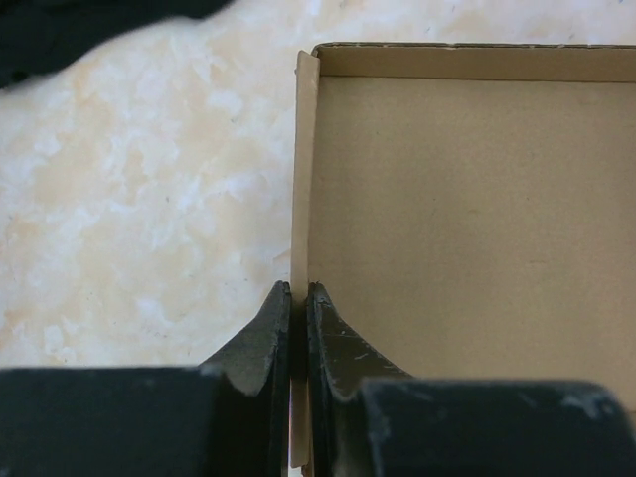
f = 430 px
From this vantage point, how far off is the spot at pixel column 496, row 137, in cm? 15.4
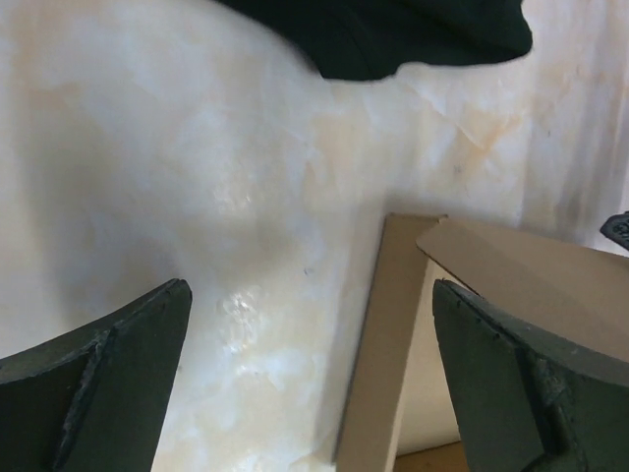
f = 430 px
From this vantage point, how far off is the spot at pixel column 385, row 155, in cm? 19.3
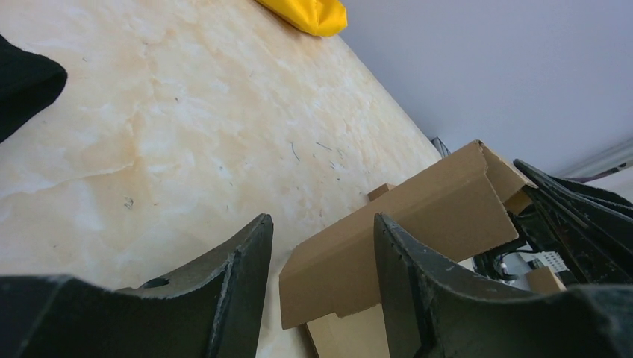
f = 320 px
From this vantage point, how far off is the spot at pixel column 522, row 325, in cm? 4.2
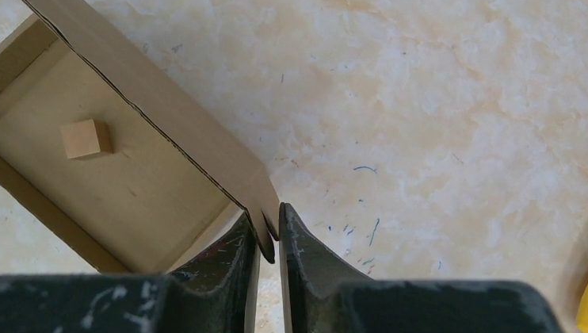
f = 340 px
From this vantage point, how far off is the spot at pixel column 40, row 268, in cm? 26.1
